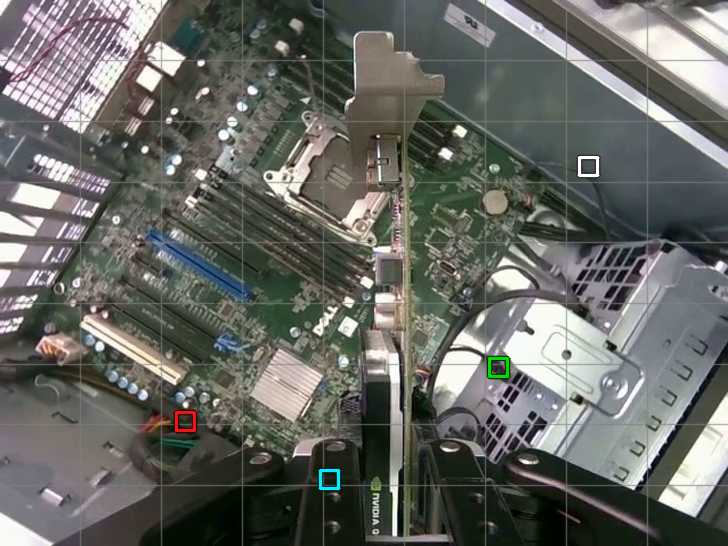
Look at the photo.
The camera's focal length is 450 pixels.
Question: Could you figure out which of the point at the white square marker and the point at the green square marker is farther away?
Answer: point at the green square marker

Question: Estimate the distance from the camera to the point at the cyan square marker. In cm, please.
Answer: 8.9

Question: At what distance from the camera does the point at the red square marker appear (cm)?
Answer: 33.6

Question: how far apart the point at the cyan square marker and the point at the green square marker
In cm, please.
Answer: 30.4

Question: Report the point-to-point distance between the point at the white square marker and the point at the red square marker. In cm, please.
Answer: 34.3

